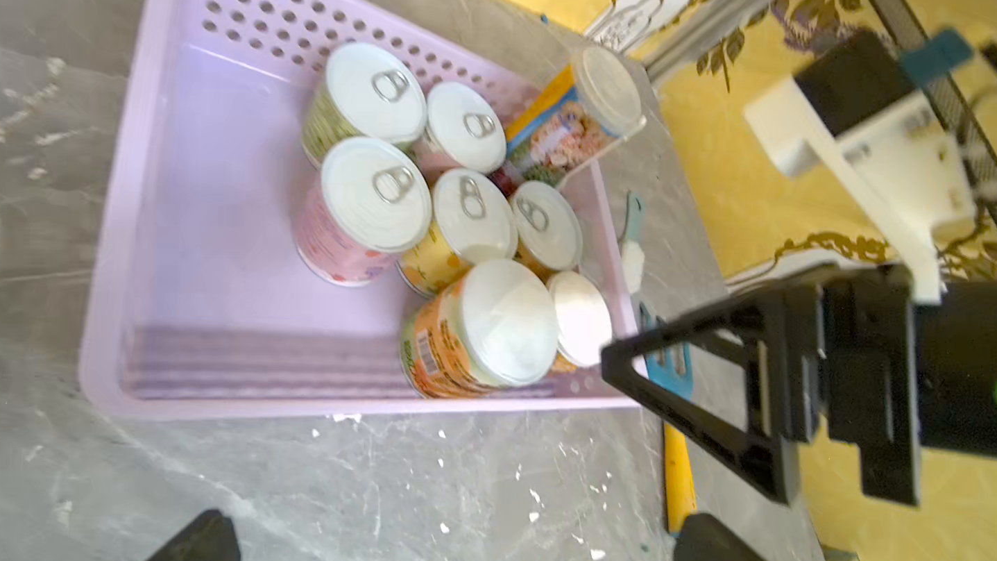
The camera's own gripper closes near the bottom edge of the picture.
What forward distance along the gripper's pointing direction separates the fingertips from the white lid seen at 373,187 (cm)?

22.5 cm.

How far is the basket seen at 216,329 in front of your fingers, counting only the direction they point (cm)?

16.7 cm along the approach axis.

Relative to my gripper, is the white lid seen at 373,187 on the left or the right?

That's left.

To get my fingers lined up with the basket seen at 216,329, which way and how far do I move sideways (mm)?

I'd say 135 mm to the left.

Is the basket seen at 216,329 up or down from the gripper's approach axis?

You'd move down.

